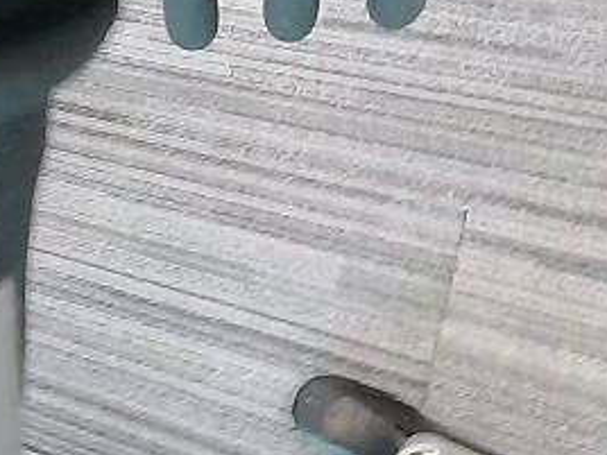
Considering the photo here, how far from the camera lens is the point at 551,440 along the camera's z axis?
60.2 cm

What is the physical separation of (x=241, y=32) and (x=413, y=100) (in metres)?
0.16

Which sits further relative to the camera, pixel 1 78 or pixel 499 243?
pixel 499 243

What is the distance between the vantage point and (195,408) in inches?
24.22

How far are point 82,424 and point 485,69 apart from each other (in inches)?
18.29

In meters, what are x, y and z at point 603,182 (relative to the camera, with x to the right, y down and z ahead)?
(0.228, -0.036, 0.626)

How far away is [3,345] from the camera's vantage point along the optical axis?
2.77 inches

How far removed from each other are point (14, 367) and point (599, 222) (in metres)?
0.60

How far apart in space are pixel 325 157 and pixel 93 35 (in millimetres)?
579

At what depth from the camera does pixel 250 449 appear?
60.9cm

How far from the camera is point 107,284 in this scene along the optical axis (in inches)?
25.00

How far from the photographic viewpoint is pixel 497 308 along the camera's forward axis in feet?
2.02

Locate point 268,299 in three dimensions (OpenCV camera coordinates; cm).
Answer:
(-3.1, 6.3, 62.4)

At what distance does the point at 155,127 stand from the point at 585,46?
363 millimetres

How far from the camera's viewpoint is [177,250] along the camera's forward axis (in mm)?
635

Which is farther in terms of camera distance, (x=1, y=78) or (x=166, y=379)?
(x=166, y=379)

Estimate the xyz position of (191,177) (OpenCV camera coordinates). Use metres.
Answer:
(-0.101, -0.045, 0.643)

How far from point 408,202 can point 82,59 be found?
1.896 feet

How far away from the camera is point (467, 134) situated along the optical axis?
25.01 inches

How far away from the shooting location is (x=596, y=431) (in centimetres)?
60.2

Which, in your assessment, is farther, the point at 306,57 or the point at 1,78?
the point at 306,57
